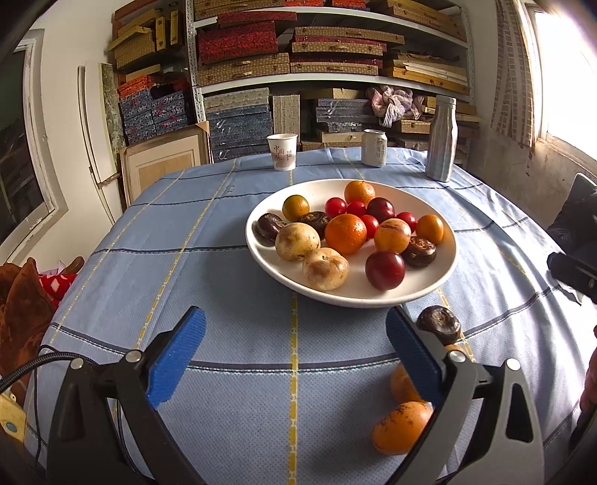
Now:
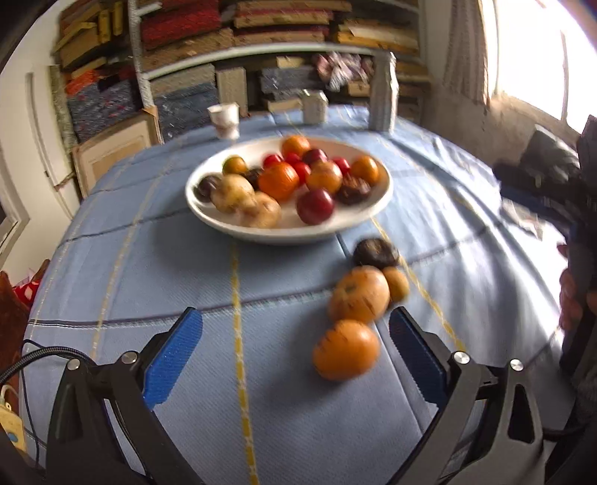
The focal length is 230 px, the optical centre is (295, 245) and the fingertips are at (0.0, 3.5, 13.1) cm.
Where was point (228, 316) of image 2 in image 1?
[284, 378]
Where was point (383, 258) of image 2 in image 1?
[446, 331]
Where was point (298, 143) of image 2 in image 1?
[364, 189]
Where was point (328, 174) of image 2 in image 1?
[398, 233]
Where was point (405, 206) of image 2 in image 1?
[464, 269]
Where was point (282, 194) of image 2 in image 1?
[349, 248]
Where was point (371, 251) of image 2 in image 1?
[435, 322]
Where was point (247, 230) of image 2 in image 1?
[313, 288]
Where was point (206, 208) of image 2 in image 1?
[265, 251]
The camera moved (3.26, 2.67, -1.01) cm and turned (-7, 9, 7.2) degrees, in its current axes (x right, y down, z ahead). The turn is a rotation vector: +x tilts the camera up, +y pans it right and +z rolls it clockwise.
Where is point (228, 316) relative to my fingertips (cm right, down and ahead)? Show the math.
In image 1: (284, 378)
Lens distortion: too large to triangulate
Estimated depth ≈ 17.6 cm
Right of the camera ≈ -5.4 cm
Down from the camera ≈ 5.8 cm
Offset = (right, down, depth) - fingertips = (-5.4, 5.8, 17.6) - (0.0, 3.5, 13.1) = (-5.4, 2.3, 4.5) cm
Between the fingers? no
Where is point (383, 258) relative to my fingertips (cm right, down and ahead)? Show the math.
In image 1: (446, 331)
Lens distortion: too large to triangulate
Estimated depth ≈ 18.3 cm
Right of the camera ≈ 7.4 cm
Down from the camera ≈ 1.1 cm
Offset = (right, down, depth) - fingertips = (7.4, 1.1, 18.3) - (0.0, 3.5, 13.1) = (7.4, -2.4, 5.2) cm
Between the fingers? no
